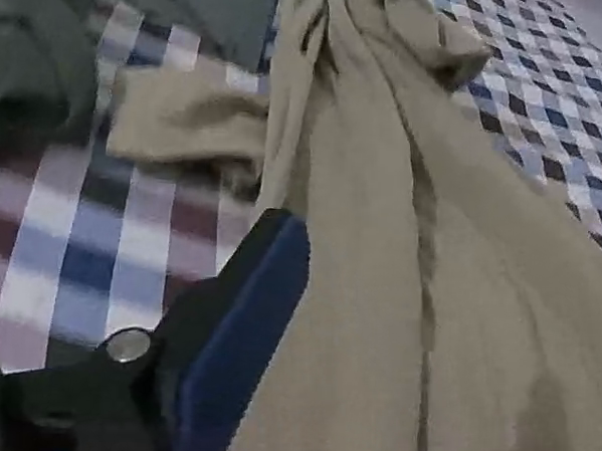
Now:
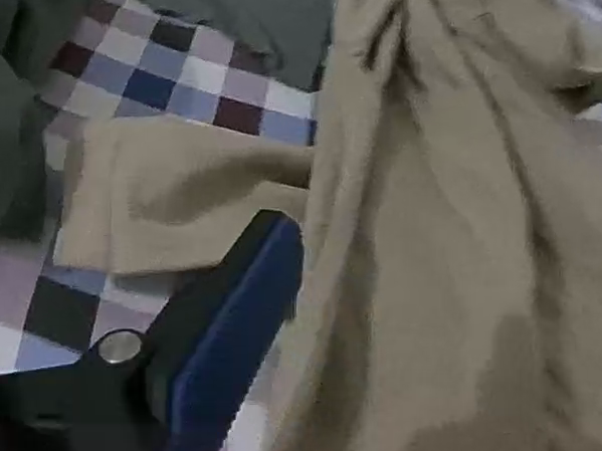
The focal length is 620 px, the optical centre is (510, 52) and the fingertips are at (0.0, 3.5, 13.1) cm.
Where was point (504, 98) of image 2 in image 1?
[395, 76]
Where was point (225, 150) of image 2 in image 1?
[218, 89]
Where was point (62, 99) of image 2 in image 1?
[95, 58]
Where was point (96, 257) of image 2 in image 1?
[136, 148]
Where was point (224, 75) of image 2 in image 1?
[195, 59]
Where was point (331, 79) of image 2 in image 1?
[278, 59]
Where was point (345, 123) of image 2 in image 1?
[289, 88]
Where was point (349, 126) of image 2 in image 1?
[292, 90]
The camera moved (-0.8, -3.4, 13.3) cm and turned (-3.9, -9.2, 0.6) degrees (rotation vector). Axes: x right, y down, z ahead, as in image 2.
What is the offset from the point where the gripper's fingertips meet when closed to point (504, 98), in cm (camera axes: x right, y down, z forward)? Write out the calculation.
Match in image 1: (395, 76)
Lens distortion: small
Corrected for the turn = (395, 76) rotated by (3.9, 9.2, -0.6) degrees = (496, 34)
Disparity in y = 34 - 98 = -64 px
Pixels from centre = 34 - 52 = -18 px
Depth = (focal length * move down - pixels from centre * move ahead) / disparity = (620 * (-3.4) - (-18) * 13.3) / (-64) = (-2108 - (-239.4)) / (-64) = -1868.6 / (-64) = 29.2 cm
Right of the camera = (x - centre x) * depth / focal length = (504 - 510) * 29.2 / 620 = -0.3 cm
Down from the camera = (y - centre y) * depth / focal length = (98 - 52) * 29.2 / 620 = 2.2 cm
From the fingertips = (right, down, depth) - fingertips = (-0.3, 2.2, 29.2) - (0.0, 3.5, 13.1) = (-0.3, -1.3, 16.1) cm
Between the fingers? no
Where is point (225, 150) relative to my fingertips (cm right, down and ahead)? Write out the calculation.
Match in image 1: (218, 89)
Lens distortion: too large to triangulate
Depth ≈ 20.4 cm
Right of the camera ≈ -10.2 cm
Down from the camera ≈ 3.5 cm
From the fingertips = (right, down, depth) - fingertips = (-10.2, 3.5, 20.4) - (0.0, 3.5, 13.1) = (-10.2, 0.0, 7.3) cm
Between the fingers? no
